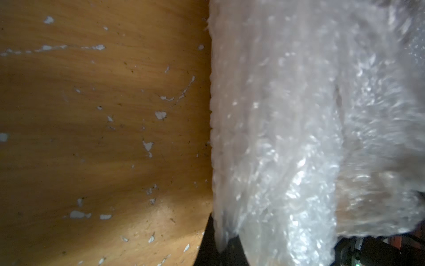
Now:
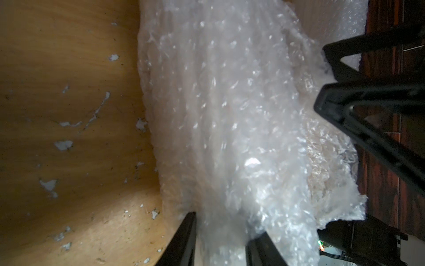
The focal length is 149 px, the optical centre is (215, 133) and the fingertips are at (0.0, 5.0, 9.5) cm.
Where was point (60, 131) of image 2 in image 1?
[160, 103]
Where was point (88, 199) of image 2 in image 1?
[171, 165]
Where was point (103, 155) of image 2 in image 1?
[184, 129]
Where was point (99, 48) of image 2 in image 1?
[192, 38]
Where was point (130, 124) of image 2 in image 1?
[206, 106]
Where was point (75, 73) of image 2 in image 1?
[174, 58]
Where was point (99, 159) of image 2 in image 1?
[181, 132]
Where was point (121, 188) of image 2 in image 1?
[193, 160]
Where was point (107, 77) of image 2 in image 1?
[194, 63]
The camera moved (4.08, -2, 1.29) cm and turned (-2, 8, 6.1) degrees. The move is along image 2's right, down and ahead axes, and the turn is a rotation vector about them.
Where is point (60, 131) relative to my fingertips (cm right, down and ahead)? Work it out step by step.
Match in image 1: (160, 103)
Lens distortion: small
Without the rotation = (160, 103) rotated by (2, -8, -6.1) degrees = (131, 103)
Shift in x = 131 − 60 = 71 px
Pixels from centre = 131 − 215 = -84 px
Depth = (focal length × move right − pixels from centre × move ahead) ÷ shift = (149 × 4.08 − (-84) × 1.29) ÷ 71 = (607.92 − (-108.36)) ÷ 71 = 716.28 ÷ 71 = 10.1 cm
Right of the camera = (x − centre x) × depth ÷ focal length = (60 − 215) × 10.1 ÷ 149 = -10.5 cm
Down from the camera = (y − centre y) × depth ÷ focal length = (131 − 133) × 10.1 ÷ 149 = -0.1 cm
Offset = (right, down, depth) − fingertips = (-10.5, -0.1, 10.1) − (0.0, 5.0, 9.5) = (-10.5, -5.1, 0.6) cm
Is that point where the fingertips would close? no
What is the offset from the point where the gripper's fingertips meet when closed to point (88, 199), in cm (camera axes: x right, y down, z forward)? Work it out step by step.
Match in image 1: (171, 165)
Lens distortion: small
Without the rotation = (171, 165) rotated by (2, -8, -6.1) degrees = (151, 167)
Shift in x = 151 − 88 = 63 px
Pixels from centre = 151 − 215 = -64 px
Depth = (focal length × move right − pixels from centre × move ahead) ÷ shift = (149 × 4.08 − (-64) × 1.29) ÷ 63 = (607.92 − (-82.56)) ÷ 63 = 690.48 ÷ 63 = 11.0 cm
Right of the camera ≈ -9.4 cm
Down from the camera ≈ 4.6 cm
Offset = (right, down, depth) − fingertips = (-9.4, 4.6, 11.0) − (0.0, 5.0, 9.5) = (-9.4, -0.4, 1.5) cm
Is that point where the fingertips would close? no
